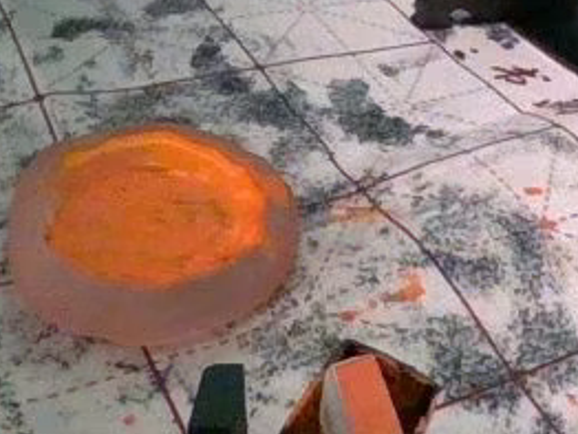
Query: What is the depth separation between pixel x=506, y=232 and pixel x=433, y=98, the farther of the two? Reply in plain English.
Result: Measured from the camera, pixel x=433, y=98 sits behind pixel x=506, y=232 by 8.2 centimetres.
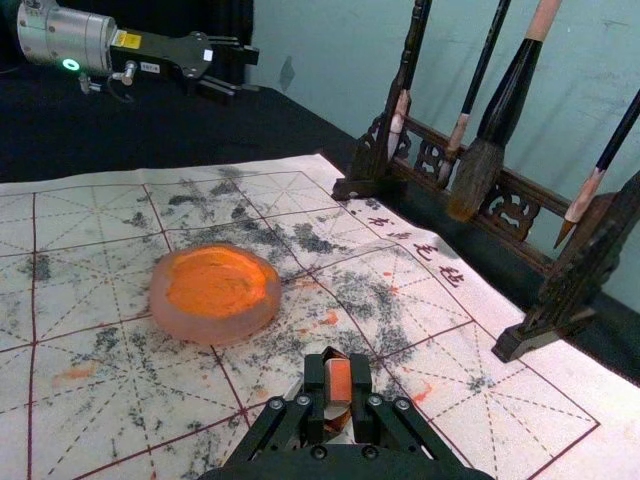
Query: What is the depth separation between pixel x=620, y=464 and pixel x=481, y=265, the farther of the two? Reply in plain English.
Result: Measured from the camera, pixel x=481, y=265 sits behind pixel x=620, y=464 by 15.6 centimetres.
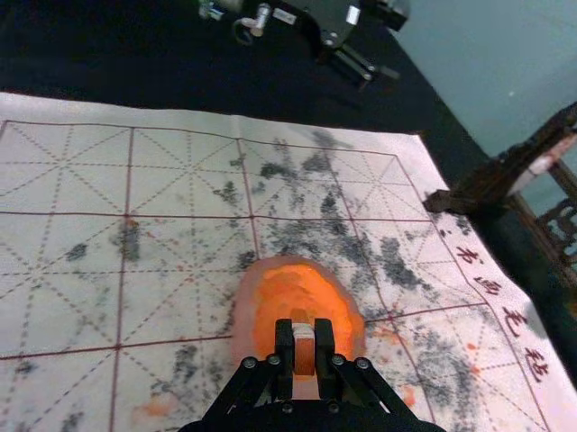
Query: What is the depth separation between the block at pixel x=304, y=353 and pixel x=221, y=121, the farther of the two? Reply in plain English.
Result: Measured from the camera, pixel x=221, y=121 sits behind the block at pixel x=304, y=353 by 22.4 centimetres.
